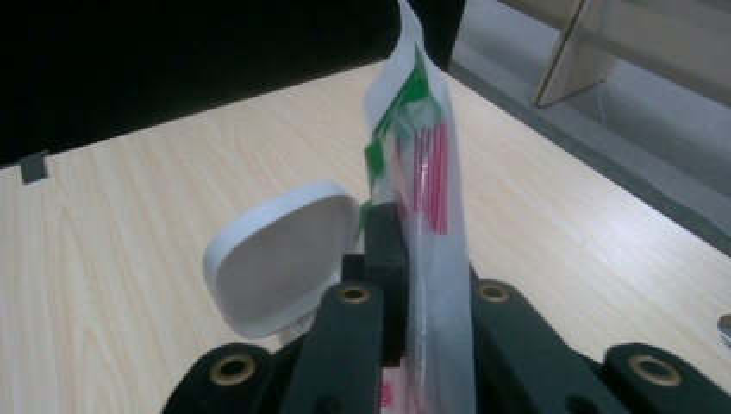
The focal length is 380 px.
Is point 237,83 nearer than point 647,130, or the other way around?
point 237,83

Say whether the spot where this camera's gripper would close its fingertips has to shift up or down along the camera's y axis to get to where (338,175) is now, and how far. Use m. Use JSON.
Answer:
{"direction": "up", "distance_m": 0.041}

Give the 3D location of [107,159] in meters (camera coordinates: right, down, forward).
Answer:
(-0.282, -0.051, 0.408)

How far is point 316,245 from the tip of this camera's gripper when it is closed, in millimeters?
69

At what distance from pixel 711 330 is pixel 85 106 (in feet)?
2.38

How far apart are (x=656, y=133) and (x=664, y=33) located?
0.52 m

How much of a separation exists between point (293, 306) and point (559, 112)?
5.790 feet

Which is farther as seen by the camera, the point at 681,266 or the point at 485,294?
the point at 681,266

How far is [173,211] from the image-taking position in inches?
14.41

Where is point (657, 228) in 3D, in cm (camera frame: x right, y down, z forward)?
(30.8, 2.3, 39.1)

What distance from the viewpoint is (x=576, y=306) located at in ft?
1.06

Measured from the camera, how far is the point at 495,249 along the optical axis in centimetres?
35.9

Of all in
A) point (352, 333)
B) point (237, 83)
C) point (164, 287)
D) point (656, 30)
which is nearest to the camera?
point (352, 333)

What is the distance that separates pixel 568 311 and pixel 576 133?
1469 mm

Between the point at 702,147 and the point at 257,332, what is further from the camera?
the point at 702,147

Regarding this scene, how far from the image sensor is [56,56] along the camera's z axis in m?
0.44

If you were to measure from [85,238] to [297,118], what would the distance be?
0.26 m

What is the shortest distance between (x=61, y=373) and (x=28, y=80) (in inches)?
14.65

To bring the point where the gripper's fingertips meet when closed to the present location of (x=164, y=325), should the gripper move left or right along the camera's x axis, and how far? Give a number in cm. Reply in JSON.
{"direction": "left", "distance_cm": 16.5}

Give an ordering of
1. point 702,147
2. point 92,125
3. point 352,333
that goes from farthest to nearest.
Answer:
point 702,147
point 92,125
point 352,333

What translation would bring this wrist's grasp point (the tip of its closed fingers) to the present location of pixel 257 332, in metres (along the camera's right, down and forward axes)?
(-0.059, 0.053, 0.064)

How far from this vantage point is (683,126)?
1.63 m

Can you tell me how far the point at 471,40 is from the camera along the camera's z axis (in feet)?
6.77

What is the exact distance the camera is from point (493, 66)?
6.173 feet

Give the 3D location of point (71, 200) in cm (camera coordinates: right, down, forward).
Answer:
(-29.0, -0.5, 36.7)

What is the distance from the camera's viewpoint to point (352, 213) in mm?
173

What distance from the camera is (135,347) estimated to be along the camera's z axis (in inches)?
10.95
